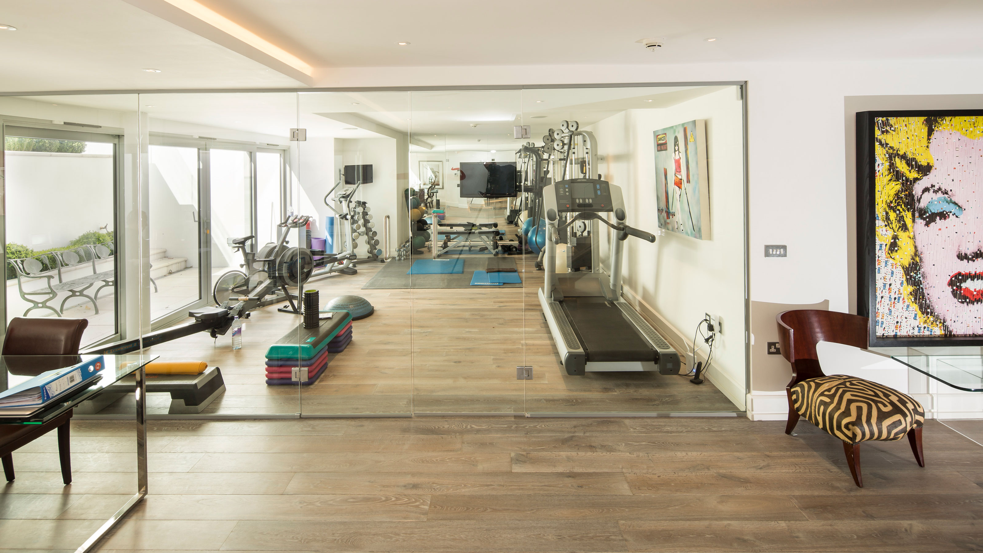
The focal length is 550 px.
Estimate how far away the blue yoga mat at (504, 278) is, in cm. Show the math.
Endpoints: (488, 279), (520, 277)
Real span ≈ 22.3 cm
Apparent span = √((520 − 488)² + (279 − 277)²) = 32 px
Depth = focal length × real span / apparent span = 550 × 22.3 / 32 = 383.3 cm
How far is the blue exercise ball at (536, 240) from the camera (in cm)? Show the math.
Endpoints: (537, 226), (535, 253)
Real span ≈ 18.7 cm
Apparent span = √((537 − 535)² + (253 − 226)²) = 27 px
Depth = focal length × real span / apparent span = 550 × 18.7 / 27 = 380.9 cm
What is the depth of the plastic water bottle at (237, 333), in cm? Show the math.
Endpoints: (236, 318), (236, 349)
Real span ≈ 22.2 cm
Apparent span = 349 − 318 = 31 px
Depth = focal length × real span / apparent span = 550 × 22.2 / 31 = 393.9 cm
